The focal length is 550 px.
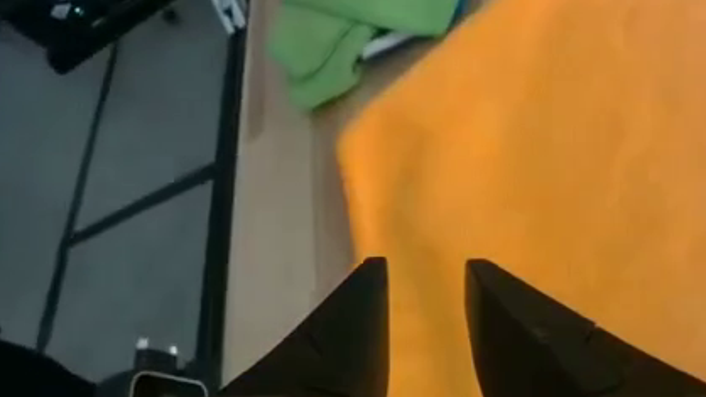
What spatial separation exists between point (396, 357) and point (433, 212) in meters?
0.07

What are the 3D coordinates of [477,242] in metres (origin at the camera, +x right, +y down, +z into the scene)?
(0.057, 0.020, 0.247)

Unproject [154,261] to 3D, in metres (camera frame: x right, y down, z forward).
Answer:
(-0.620, 0.196, 1.774)

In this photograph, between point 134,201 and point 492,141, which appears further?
point 134,201

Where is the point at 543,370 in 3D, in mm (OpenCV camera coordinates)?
(24, 22, 68)

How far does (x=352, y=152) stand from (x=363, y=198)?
32 millimetres

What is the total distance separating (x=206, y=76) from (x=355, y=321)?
2.18 m

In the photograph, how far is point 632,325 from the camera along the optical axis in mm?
196

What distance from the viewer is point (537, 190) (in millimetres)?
242

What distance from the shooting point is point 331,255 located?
295 millimetres

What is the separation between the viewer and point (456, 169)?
0.891 ft

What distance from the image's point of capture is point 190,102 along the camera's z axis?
2.11 metres

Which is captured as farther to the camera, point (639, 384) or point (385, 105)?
point (385, 105)

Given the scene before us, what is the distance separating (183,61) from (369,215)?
219.7 cm

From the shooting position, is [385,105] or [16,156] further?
[16,156]

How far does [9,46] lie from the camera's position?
3.75 meters

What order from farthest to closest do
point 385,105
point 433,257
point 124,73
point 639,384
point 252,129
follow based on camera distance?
1. point 124,73
2. point 252,129
3. point 385,105
4. point 433,257
5. point 639,384

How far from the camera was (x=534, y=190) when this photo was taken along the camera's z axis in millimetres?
242

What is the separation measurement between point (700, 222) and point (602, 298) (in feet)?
0.15

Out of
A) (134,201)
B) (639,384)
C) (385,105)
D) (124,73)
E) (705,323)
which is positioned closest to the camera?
(639,384)

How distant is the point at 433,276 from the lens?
0.828ft

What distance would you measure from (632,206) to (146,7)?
1.734 feet

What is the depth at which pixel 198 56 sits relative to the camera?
7.333ft
